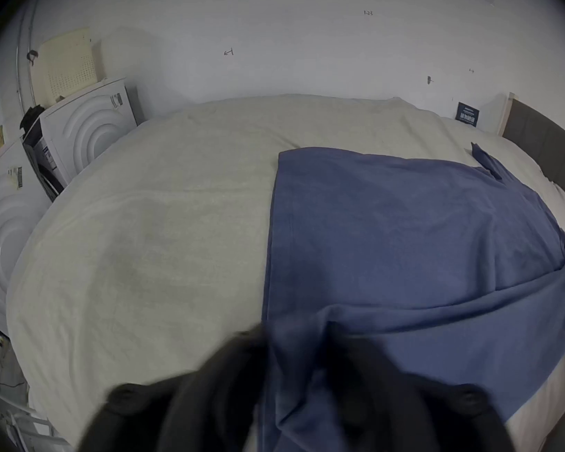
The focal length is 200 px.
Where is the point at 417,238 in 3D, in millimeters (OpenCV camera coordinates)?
(134, 11, 166)

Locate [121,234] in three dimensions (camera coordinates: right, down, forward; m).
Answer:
(-0.210, 0.007, 0.202)

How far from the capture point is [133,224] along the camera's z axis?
0.694 feet

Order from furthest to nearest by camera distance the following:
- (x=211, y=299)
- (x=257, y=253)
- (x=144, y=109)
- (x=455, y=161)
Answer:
(x=144, y=109)
(x=455, y=161)
(x=257, y=253)
(x=211, y=299)

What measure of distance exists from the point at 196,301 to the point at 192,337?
3.0cm

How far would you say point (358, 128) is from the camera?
373 mm

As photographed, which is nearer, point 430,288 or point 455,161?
point 430,288

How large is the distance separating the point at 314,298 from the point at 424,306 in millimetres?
91

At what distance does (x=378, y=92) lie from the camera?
0.745m

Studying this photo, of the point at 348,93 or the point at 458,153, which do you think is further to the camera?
the point at 348,93

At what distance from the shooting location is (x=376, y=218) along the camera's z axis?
0.186 m

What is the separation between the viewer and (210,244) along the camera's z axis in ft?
0.593

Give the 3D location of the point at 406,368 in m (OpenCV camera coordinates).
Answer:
(0.083, 0.096, 0.092)

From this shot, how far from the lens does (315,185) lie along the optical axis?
22.5 centimetres

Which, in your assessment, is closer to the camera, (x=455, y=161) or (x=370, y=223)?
(x=370, y=223)

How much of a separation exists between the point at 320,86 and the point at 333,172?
2.676ft

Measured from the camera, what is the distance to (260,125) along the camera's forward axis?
1.297ft

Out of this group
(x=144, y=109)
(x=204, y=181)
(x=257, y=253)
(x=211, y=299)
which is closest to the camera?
(x=211, y=299)

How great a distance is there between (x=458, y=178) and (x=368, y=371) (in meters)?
0.349

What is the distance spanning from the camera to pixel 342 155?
0.267 metres

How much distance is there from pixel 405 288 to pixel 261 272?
120mm

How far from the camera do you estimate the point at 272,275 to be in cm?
15.4

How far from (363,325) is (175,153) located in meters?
0.410
